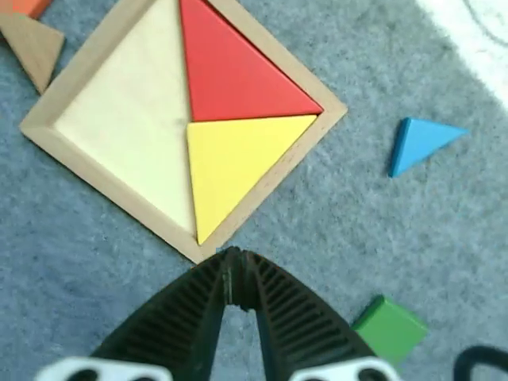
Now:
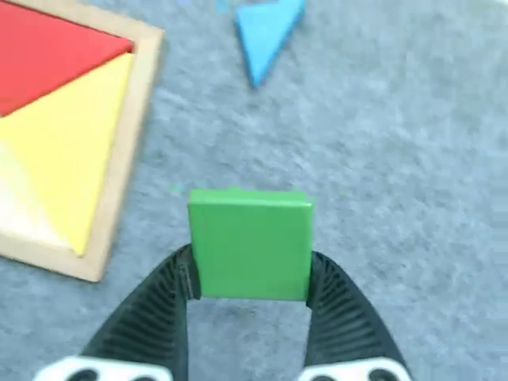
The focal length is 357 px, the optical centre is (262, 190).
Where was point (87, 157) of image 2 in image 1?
[243, 177]
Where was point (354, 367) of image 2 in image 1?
on the gripper
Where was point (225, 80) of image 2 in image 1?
[368, 157]
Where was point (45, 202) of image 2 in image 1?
[195, 197]
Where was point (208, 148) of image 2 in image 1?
[330, 201]
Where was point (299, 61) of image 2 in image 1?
[430, 166]
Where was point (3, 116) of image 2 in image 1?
[193, 119]
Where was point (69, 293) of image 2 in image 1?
[175, 266]
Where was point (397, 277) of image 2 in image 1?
[416, 346]
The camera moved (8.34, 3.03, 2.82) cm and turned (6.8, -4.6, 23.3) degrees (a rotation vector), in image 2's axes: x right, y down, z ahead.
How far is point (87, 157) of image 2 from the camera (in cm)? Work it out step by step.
In image 1: (243, 177)
Lens distortion: small
Without the rotation = (243, 177) rotated by (-6.8, 4.6, -23.3) degrees = (276, 221)
Shift in x = 276 - 87 = 189 px
Pixels from centre = 276 - 262 = 14 px
Depth = (focal length * move right - pixels from centre * move ahead) / shift = (357 * 8.34 - 14 * 2.82) / 189 = (2977.38 - 39.48) / 189 = 2937.9 / 189 = 15.5 cm
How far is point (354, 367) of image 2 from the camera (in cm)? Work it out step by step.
In image 1: it moves with the camera, so can't triangulate
Estimated depth ≈ 7.4 cm
